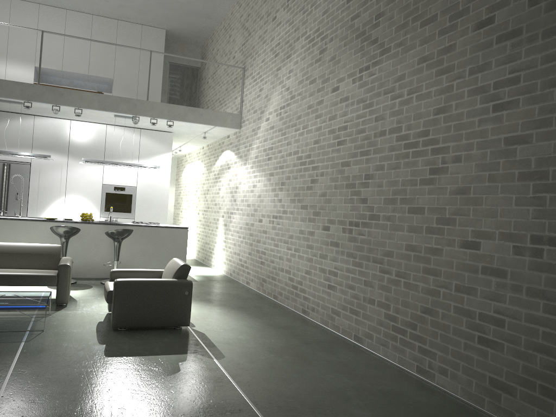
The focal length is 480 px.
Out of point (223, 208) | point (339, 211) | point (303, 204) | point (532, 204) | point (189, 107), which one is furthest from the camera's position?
point (223, 208)

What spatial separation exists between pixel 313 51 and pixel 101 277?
5.20 meters

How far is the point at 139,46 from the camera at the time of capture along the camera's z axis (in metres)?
12.4

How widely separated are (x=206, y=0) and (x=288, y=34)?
403 centimetres

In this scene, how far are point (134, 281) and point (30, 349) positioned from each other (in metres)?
1.20

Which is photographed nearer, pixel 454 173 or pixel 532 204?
pixel 532 204

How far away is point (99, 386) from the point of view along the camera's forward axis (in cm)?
352

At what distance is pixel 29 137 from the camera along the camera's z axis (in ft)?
31.6

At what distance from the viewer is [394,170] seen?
477 cm

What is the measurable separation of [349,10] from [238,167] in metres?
4.51

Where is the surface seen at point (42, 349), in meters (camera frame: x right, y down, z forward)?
(-2.10, 1.26, 4.29)

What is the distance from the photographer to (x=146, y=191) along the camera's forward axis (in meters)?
10.5

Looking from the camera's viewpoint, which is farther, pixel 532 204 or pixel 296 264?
pixel 296 264

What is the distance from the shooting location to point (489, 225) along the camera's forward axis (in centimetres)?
361

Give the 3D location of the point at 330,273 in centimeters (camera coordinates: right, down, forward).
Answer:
(64, 79, 585)

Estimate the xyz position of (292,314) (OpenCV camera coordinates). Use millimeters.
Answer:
(195, 1435, 6509)

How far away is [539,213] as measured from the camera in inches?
127

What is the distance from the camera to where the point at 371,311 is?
499 cm

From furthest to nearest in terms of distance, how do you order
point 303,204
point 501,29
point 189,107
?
1. point 189,107
2. point 303,204
3. point 501,29

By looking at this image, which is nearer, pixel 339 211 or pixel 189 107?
pixel 339 211

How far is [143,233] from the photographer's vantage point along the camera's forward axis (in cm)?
866

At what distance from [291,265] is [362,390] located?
3.21 meters

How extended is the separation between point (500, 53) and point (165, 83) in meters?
11.2
